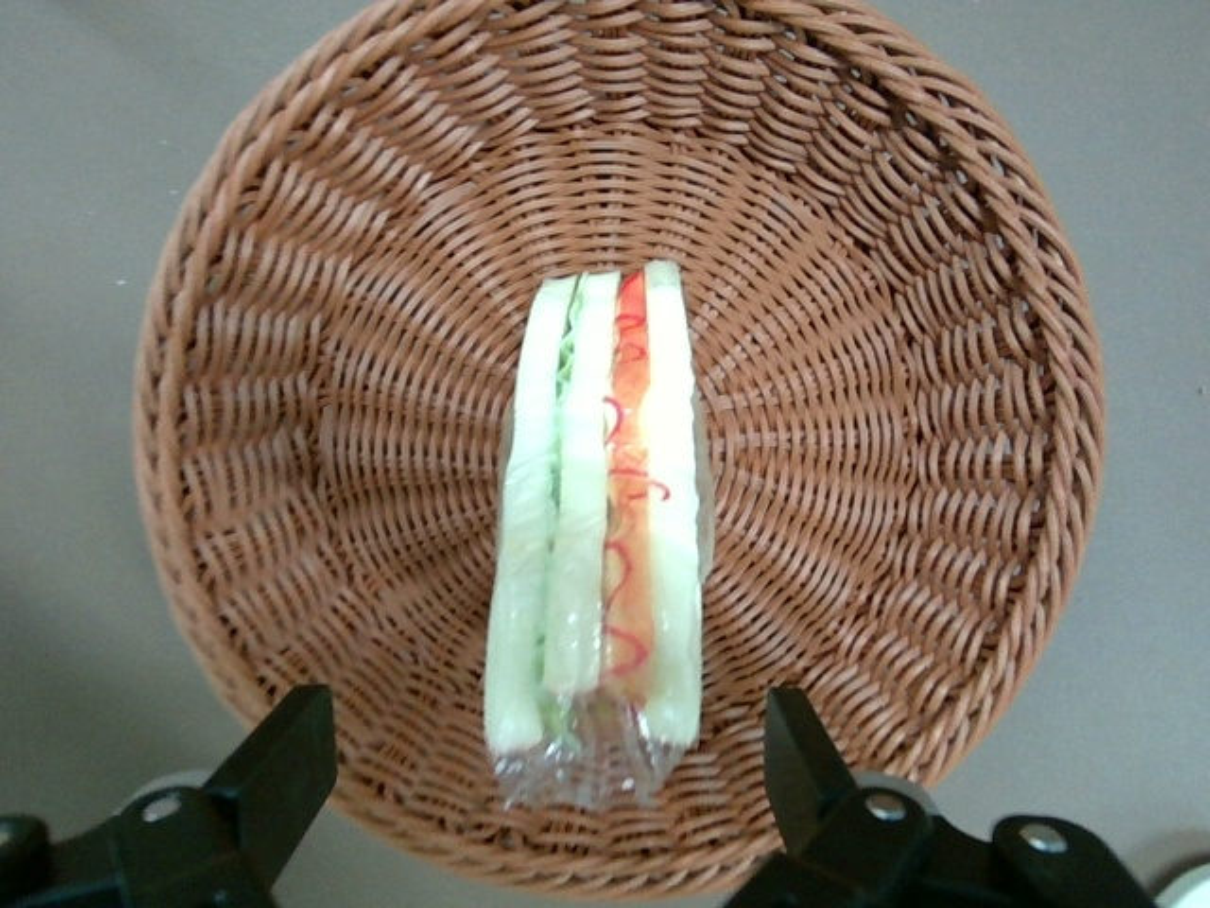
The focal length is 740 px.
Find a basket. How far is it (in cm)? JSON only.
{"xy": [305, 379], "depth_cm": 25.9}
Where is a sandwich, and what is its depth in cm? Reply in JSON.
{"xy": [600, 521], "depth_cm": 18.0}
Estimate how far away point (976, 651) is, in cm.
23.2
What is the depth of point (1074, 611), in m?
0.283
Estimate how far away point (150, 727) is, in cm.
29.0
